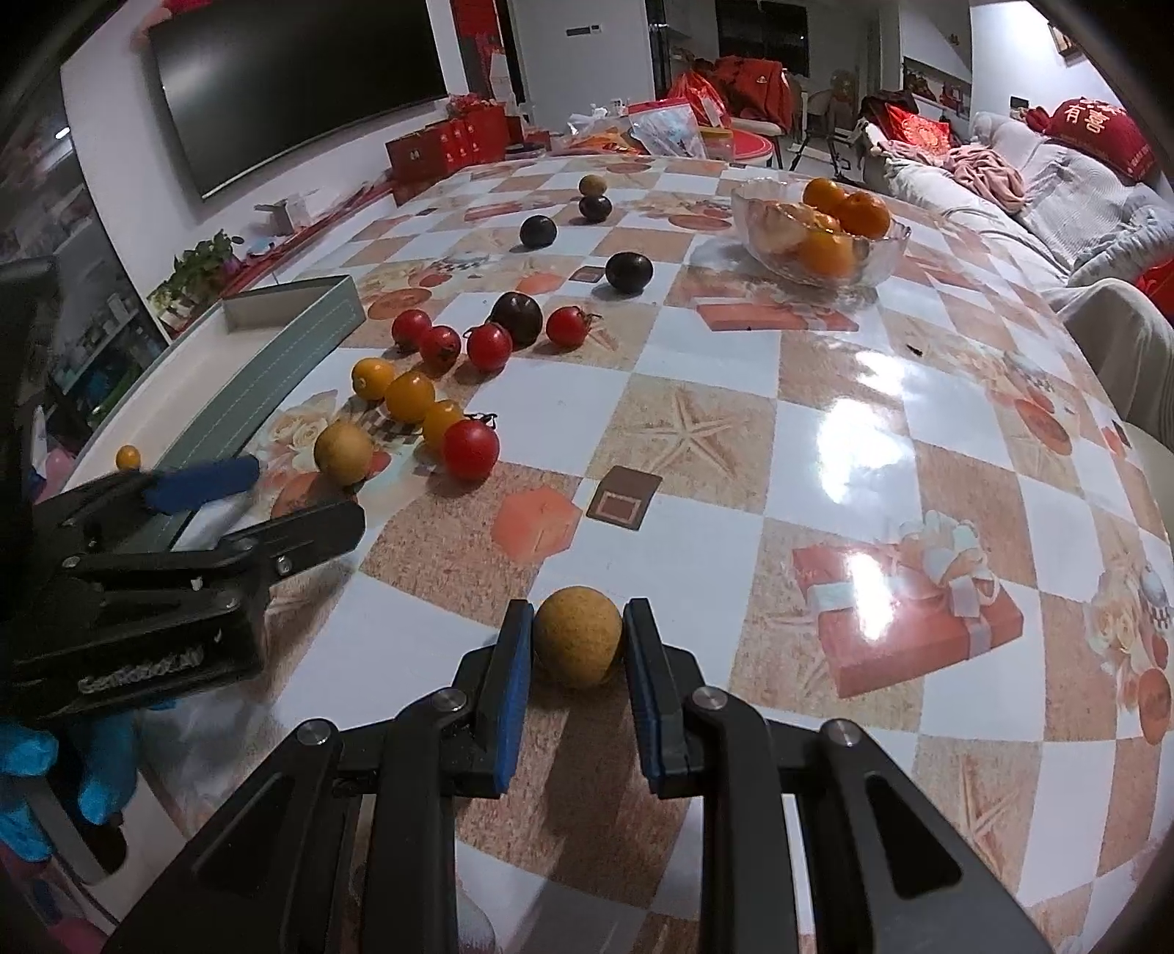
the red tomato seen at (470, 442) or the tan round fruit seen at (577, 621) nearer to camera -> The tan round fruit.
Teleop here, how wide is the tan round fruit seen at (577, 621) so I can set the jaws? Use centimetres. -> 2.1 centimetres.
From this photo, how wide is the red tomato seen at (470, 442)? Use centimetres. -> 2.1 centimetres.
